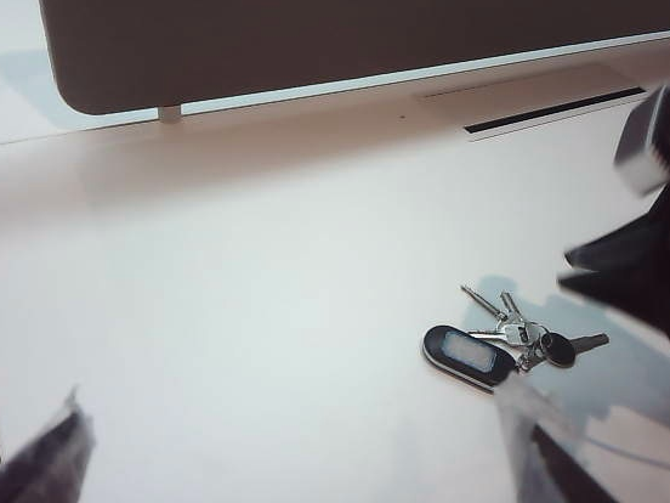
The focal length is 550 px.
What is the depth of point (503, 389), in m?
0.391
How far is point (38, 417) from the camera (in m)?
0.327
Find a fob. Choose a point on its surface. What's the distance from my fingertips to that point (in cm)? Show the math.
Where the fingertips would meet: pixel (295, 434), depth: about 9.5 cm
Fob: pixel (469, 357), depth: about 39.0 cm
Ahead = object depth - fingertip depth = 39.0 - 9.5 = 29.5 cm
Right of the fingertips: about 9.4 cm
Down from the fingertips: about 6.5 cm
Distance = sqrt(ahead^2 + right^2 + down^2) = sqrt(29.5^2 + 9.4^2 + 6.5^2) = 31.6 cm
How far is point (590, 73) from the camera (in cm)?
86.1
